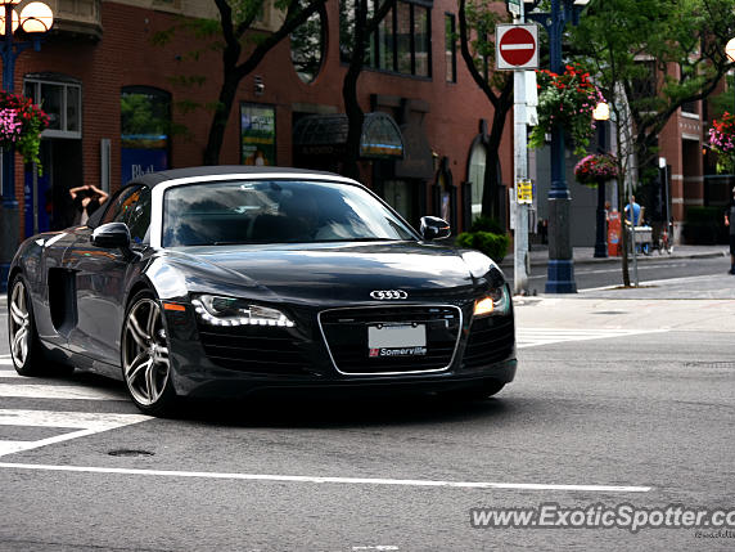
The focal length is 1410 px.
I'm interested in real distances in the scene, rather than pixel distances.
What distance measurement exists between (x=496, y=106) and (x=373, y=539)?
125 ft

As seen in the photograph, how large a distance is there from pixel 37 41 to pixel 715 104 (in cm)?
5038

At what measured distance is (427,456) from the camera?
23.3 ft

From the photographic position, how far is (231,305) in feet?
25.8

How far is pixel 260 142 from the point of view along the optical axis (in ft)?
124

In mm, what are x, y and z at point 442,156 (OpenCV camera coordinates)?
(2544, -4043, 47745)

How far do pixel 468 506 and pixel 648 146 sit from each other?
40.3 m

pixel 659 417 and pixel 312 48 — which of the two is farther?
pixel 312 48

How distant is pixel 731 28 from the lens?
43.2 metres

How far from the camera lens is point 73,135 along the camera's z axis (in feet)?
104

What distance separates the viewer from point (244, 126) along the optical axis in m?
37.3

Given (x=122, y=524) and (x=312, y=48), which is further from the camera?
(x=312, y=48)

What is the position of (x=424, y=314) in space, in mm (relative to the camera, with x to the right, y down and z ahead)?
(325, 219, 8031)

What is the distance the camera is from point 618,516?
222 inches

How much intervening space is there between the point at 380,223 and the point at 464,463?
2888 mm

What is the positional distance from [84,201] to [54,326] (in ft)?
45.3

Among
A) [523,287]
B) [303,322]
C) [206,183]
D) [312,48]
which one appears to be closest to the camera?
[303,322]

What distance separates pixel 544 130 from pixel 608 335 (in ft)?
29.5

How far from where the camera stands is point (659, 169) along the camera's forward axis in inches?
2168

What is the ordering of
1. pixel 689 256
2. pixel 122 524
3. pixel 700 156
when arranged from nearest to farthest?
pixel 122 524 < pixel 689 256 < pixel 700 156

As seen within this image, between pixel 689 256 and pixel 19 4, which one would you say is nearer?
pixel 19 4

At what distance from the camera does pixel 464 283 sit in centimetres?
824

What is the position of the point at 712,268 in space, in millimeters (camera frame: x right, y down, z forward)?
(8847, -198, 36171)
